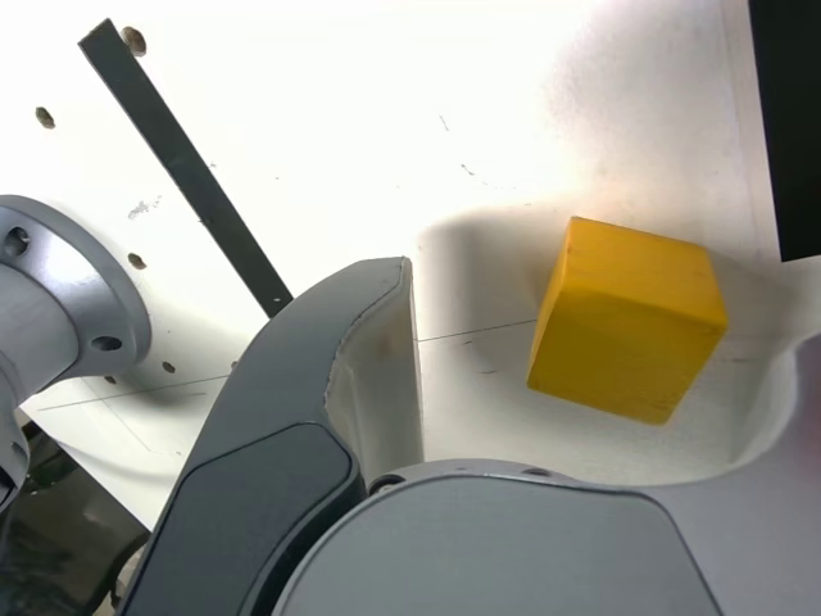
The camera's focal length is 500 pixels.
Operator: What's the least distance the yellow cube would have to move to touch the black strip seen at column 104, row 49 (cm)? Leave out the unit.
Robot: 11.0
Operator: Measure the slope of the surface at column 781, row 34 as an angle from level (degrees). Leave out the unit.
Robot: 0
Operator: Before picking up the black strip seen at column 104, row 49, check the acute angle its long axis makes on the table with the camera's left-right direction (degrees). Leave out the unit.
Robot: 62
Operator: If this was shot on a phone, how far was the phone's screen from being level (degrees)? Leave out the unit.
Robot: 40
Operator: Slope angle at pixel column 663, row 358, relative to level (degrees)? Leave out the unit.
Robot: 6
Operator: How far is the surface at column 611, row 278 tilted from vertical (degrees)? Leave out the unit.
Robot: 3
